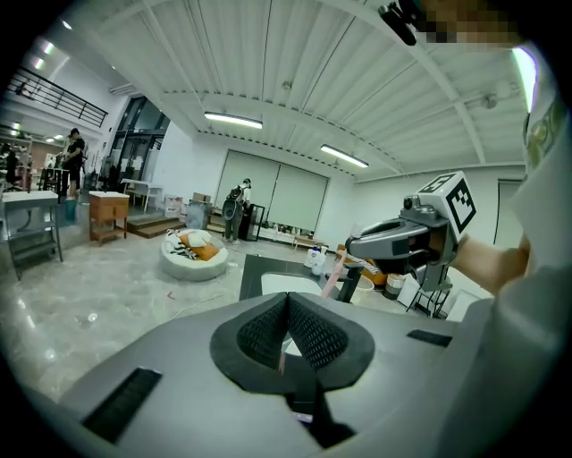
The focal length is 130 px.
Relative to the camera, point <283, 193> sits at a depth of 4.38 m.
The camera sees point <266, 218> at a depth of 4.41 m.
Subtracting the depth of point <206, 286> from that of point <238, 160> gives 2.55 m.
Measured from the camera, the closer of point <227, 153> and point <371, 141> is point <371, 141>.
Point <344, 293> appears at a camera distance of 0.52 m.
The distance from point <227, 153> to point <283, 193> is 2.27 m.
